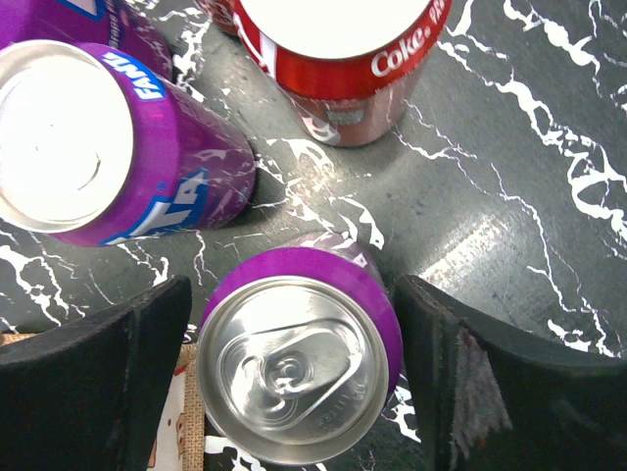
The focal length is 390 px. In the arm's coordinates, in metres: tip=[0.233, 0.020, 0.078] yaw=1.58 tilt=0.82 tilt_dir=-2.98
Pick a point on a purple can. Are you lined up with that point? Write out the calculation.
Purple can: pixel (295, 392)
Spot straight below the gripper: (293, 282)
Error right in the image ≈ 0.010 m
Error up in the image ≈ -0.020 m
Image right, in the arm's axes = (cos(yaw), sin(yaw)) = (cos(1.58), sin(1.58)) = (-0.009, 1.000)
Image up, in the arm's axes = (-sin(yaw), cos(yaw)) = (-1.000, -0.009)
Move = error right * image right + error up * image up = 0.010 * (-0.009, 1.000) + (-0.020) * (-1.000, -0.009) = (0.020, 0.010) m
Goal = tip + move = (0.233, 0.020) + (0.020, 0.010) = (0.253, 0.030) m
Distance to move = sqrt(0.020^2 + 0.010^2) = 0.022 m
Lined up (within 0.02 m)? 0.022 >= 0.02, so no
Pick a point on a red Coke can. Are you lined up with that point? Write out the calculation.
Red Coke can: pixel (343, 60)
Spot straight below the gripper: (293, 282)
Error right in the image ≈ 0.021 m
Error up in the image ≈ 0.066 m
Image right, in the arm's axes = (cos(yaw), sin(yaw)) = (cos(1.58), sin(1.58)) = (-0.009, 1.000)
Image up, in the arm's axes = (-sin(yaw), cos(yaw)) = (-1.000, -0.009)
Move = error right * image right + error up * image up = 0.021 * (-0.009, 1.000) + 0.066 * (-1.000, -0.009) = (-0.066, 0.020) m
Goal = tip + move = (0.233, 0.020) + (-0.066, 0.020) = (0.167, 0.040) m
Distance to move = sqrt((-0.066)^2 + 0.020^2) = 0.069 m
Lined up (within 0.02 m)? 0.069 >= 0.02, so no
